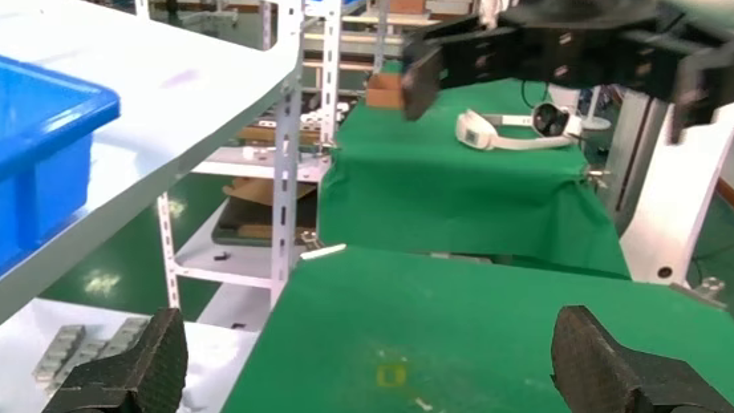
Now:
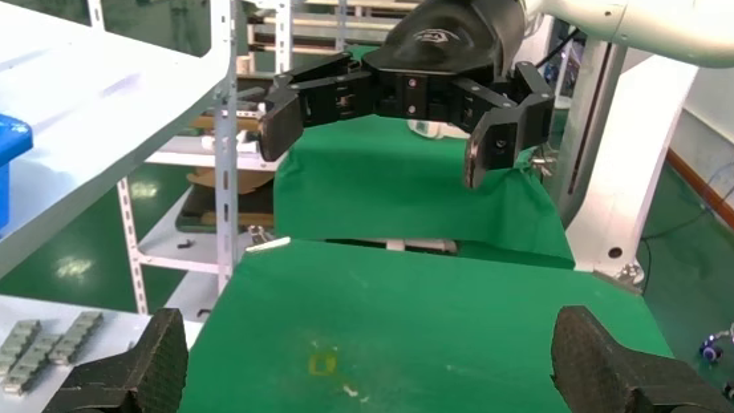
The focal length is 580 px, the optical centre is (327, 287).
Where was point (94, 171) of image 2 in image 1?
[170, 156]
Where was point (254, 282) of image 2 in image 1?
[311, 289]
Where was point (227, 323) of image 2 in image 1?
[286, 331]
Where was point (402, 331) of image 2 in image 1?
[473, 342]
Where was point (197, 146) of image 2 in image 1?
[238, 157]
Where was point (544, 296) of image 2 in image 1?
[621, 310]
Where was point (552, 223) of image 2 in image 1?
[608, 237]
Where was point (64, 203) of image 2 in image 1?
[137, 189]
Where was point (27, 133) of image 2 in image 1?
[114, 100]
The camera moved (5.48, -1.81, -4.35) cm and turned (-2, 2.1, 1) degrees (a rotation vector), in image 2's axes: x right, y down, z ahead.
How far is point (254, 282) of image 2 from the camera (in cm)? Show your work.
Same point in image 1: (311, 289)
Lens distortion: small
Without the rotation = (311, 289) rotated by (2, -2.1, -1) degrees = (290, 269)
Shift in x = 290 - 254 = 36 px
Pixels from centre = 290 - 327 = -37 px
Depth = (focal length * move right - pixels from centre * move ahead) / shift = (580 * 5.48 - (-37) * (-4.35)) / 36 = (3178.4 - 160.95) / 36 = 3017.45 / 36 = 83.8 cm
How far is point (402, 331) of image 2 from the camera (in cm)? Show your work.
Same point in image 1: (473, 342)
Lens distortion: small
Without the rotation = (473, 342) rotated by (2, -2.1, -1) degrees = (451, 319)
Shift in x = 451 - 402 = 49 px
Pixels from centre = 451 - 327 = 124 px
Depth = (focal length * move right - pixels from centre * move ahead) / shift = (580 * 5.48 - 124 * (-4.35)) / 49 = (3178.4 - (-539.4)) / 49 = 3717.8 / 49 = 75.9 cm
